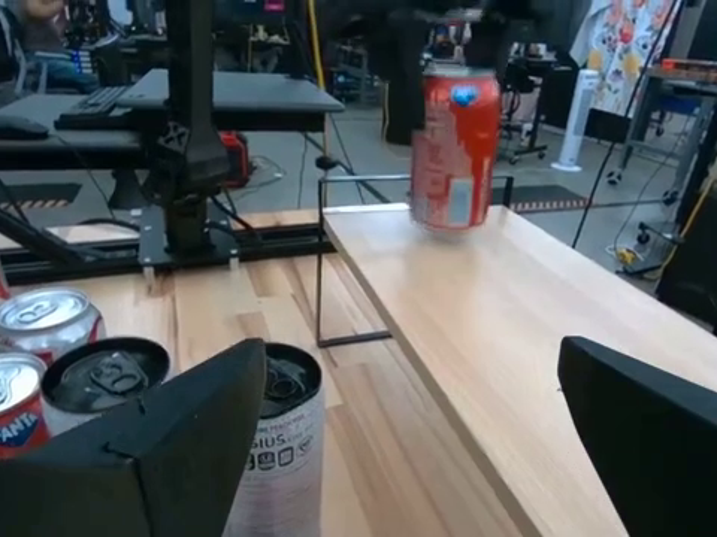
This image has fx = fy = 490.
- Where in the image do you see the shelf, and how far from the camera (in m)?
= 526,328, 0.3 m
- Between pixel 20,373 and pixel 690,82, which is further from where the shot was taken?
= pixel 690,82
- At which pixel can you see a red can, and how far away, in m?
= 454,142, 0.4 m
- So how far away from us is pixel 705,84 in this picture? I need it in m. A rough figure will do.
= 2.5
